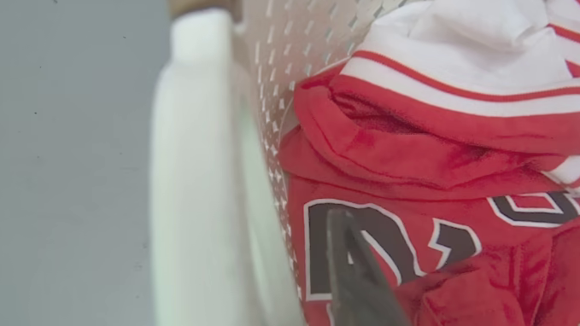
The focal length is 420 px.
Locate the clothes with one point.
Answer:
(489, 158)

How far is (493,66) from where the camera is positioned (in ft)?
0.639

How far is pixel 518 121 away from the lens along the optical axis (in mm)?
187

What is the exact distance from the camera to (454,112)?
19.1cm

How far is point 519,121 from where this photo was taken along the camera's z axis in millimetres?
187

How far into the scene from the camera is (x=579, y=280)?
197mm
